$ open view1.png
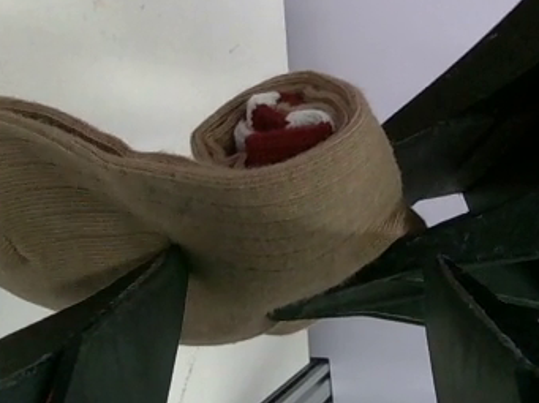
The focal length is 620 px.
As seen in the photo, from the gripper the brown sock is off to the left.
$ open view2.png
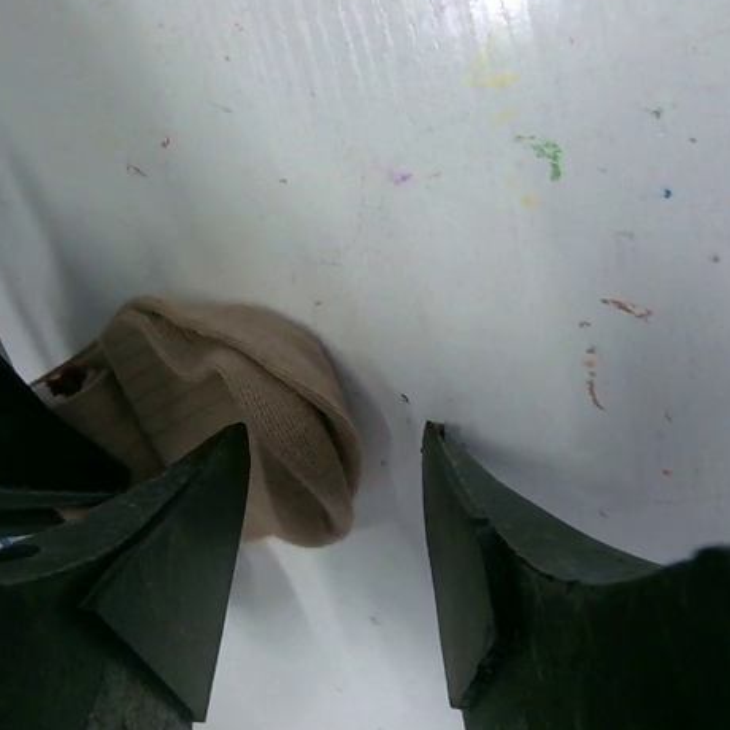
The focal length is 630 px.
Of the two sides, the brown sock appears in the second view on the left.
